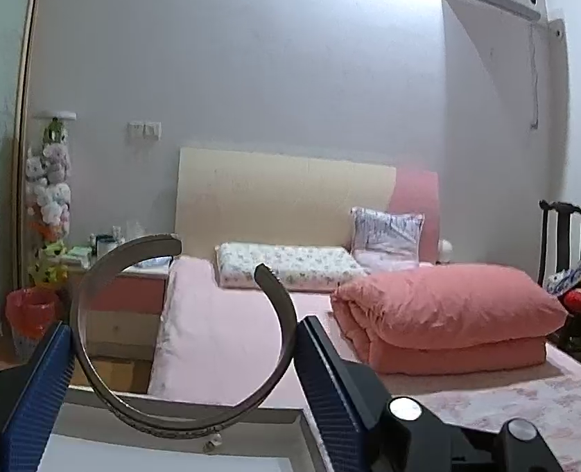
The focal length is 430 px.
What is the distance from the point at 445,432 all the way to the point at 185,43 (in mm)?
2326

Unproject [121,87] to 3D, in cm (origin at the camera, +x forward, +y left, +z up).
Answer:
(202.7, 86.0, 78.6)

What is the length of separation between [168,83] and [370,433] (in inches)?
88.99

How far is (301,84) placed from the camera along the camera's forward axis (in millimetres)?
2229

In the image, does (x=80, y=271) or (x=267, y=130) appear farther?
(x=267, y=130)

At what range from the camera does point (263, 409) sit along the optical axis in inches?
13.24

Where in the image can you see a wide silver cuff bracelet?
[178,408]

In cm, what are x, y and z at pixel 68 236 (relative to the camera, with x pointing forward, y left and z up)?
(204.3, 116.1, -1.0)

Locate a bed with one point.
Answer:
(324, 321)

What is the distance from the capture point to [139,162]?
2102 mm

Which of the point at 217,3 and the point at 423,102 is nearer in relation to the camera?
the point at 217,3

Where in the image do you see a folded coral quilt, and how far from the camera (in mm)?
(449, 321), 1136 mm

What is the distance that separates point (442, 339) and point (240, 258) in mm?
1035

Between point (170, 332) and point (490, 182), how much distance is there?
86.87 inches

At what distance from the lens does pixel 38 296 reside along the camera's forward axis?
177.3cm

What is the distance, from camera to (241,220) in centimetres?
218.2

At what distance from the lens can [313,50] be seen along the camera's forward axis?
2219 mm

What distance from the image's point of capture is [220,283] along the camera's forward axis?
177.9 centimetres

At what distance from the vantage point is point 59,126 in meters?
1.834

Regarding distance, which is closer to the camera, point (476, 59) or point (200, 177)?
point (200, 177)
